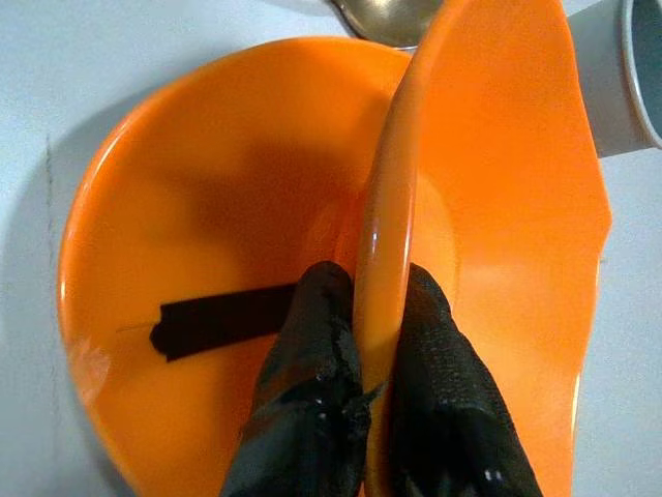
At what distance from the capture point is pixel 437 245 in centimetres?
16.8

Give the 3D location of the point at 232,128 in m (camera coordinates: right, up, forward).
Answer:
(-0.030, 0.036, 0.129)

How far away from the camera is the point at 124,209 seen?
0.109m

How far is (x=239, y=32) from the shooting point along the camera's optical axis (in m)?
0.147

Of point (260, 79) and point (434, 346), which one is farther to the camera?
point (260, 79)

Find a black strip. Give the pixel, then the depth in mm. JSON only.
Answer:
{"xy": [212, 320], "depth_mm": 129}

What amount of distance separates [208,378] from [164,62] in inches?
3.89

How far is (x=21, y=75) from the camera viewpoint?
4.45 inches

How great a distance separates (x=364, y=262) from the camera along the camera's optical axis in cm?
6.7

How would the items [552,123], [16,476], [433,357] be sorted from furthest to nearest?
[552,123] > [16,476] > [433,357]

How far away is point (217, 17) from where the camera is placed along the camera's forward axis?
5.68 inches

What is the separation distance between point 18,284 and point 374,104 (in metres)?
0.130

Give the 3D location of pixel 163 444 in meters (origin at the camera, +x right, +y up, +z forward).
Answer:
(-0.044, -0.052, 0.111)

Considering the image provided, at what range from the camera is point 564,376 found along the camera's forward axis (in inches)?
7.28

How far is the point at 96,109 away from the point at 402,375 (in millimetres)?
113

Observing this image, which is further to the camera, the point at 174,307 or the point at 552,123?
the point at 552,123

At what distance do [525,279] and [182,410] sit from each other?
0.488 ft

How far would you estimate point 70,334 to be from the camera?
0.099m
